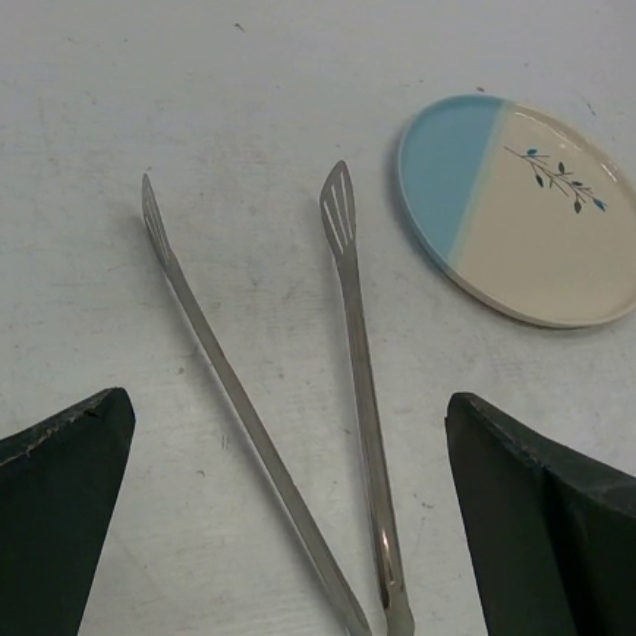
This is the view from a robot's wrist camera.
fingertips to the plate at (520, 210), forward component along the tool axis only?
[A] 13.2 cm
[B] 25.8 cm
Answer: [B] 25.8 cm
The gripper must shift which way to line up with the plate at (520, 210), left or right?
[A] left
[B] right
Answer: [B] right
